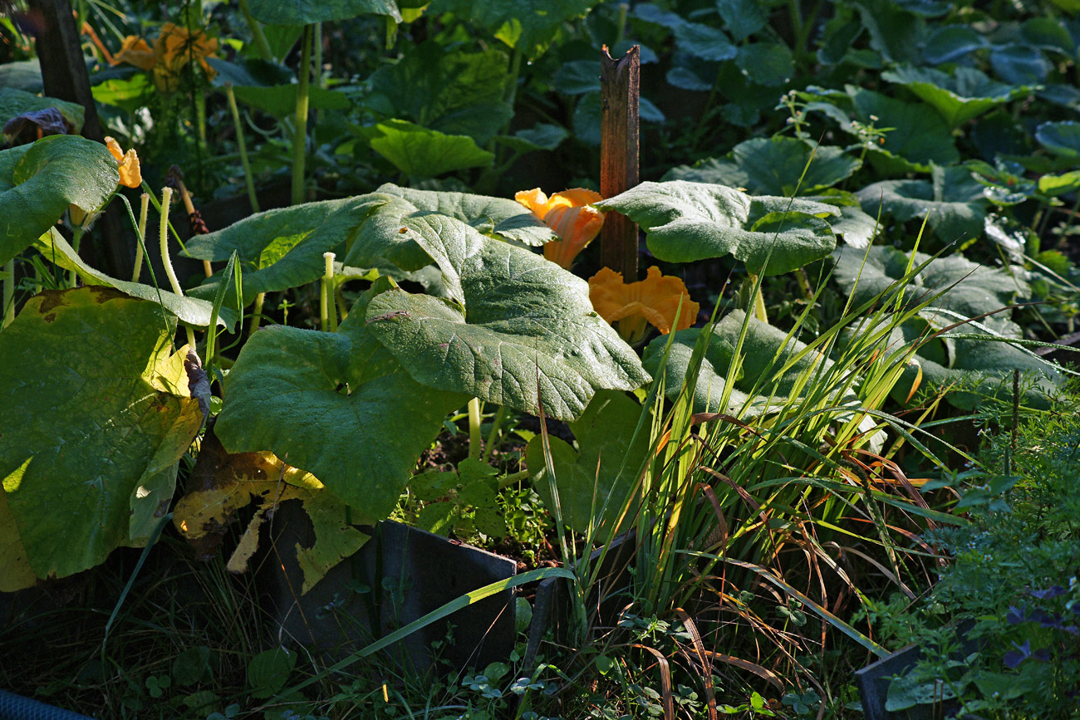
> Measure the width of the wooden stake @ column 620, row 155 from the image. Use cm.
For the wooden stake @ column 620, row 155, the width is 4.5 cm.
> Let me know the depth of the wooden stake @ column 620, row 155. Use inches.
In camera coordinates, the wooden stake @ column 620, row 155 has a depth of 54.9 in.
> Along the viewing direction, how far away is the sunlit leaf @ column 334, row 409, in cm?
The depth of the sunlit leaf @ column 334, row 409 is 103.3 cm.
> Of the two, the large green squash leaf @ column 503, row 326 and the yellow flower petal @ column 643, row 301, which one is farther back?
Of the large green squash leaf @ column 503, row 326 and the yellow flower petal @ column 643, row 301, the camera is farther from the yellow flower petal.
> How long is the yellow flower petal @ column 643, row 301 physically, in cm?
Lengthwise, the yellow flower petal @ column 643, row 301 comes in at around 13.5 cm.
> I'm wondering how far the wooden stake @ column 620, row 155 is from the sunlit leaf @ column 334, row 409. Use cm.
Measured in 3D, the distance from the sunlit leaf @ column 334, row 409 to the wooden stake @ column 620, row 155 is 56.8 cm.
